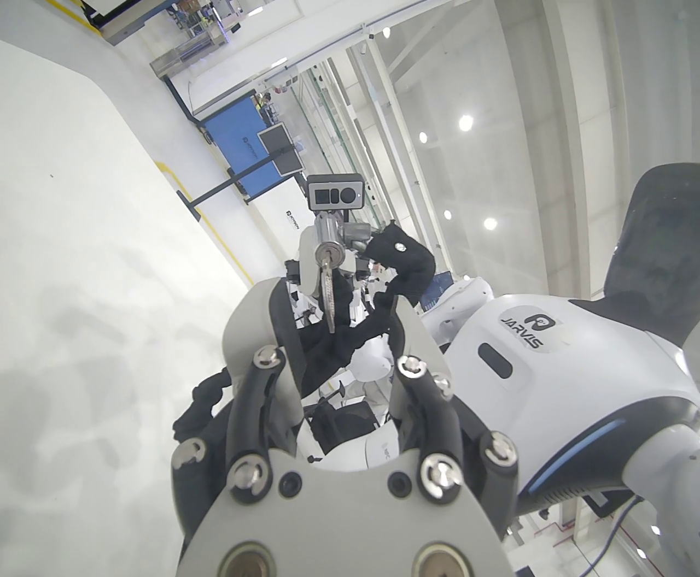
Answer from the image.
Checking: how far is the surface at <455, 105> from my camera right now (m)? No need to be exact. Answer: 4.1 metres
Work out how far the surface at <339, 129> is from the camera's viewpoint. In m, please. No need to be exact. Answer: 5.3 metres
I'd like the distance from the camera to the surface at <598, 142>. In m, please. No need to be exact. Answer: 3.1 metres
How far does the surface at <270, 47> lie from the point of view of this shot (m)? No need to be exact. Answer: 3.5 metres
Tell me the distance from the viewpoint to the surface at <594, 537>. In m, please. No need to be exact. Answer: 4.4 metres
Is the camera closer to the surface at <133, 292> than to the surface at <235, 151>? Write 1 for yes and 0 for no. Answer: 1
